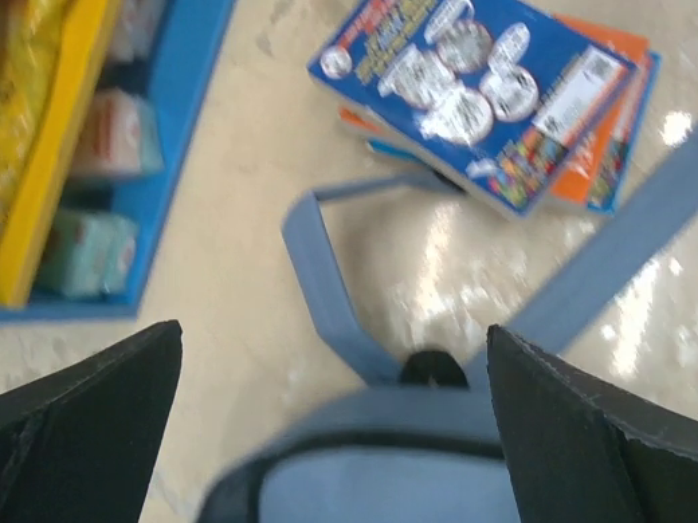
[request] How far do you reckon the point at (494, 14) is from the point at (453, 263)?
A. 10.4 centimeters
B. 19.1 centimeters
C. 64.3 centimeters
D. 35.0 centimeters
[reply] B. 19.1 centimeters
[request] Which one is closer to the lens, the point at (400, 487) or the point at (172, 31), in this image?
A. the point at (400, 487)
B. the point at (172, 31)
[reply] A. the point at (400, 487)
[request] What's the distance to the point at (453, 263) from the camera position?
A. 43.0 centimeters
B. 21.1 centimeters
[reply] A. 43.0 centimeters
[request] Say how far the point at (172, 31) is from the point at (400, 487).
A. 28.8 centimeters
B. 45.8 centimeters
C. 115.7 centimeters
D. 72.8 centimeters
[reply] B. 45.8 centimeters
